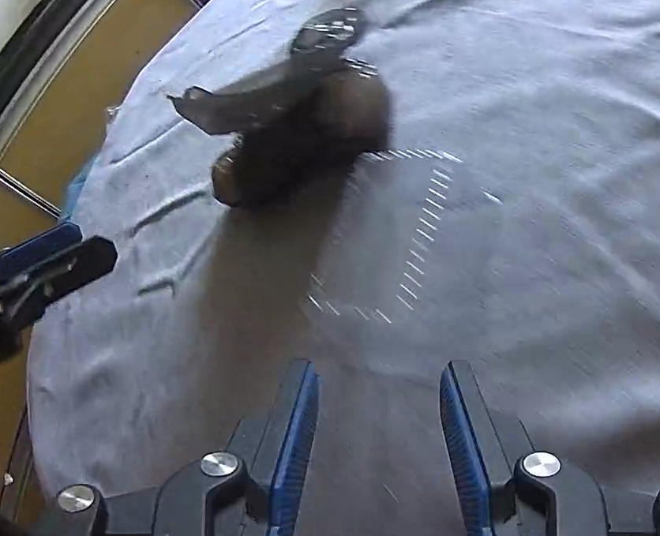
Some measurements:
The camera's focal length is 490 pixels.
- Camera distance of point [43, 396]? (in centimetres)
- 36.4cm.
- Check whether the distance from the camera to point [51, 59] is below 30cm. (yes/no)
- No.
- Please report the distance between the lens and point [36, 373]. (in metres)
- 0.390m.
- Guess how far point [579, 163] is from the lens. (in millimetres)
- 179mm.
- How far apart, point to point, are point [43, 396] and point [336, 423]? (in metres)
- 0.312m.
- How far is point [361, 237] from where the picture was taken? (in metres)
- 0.232m.
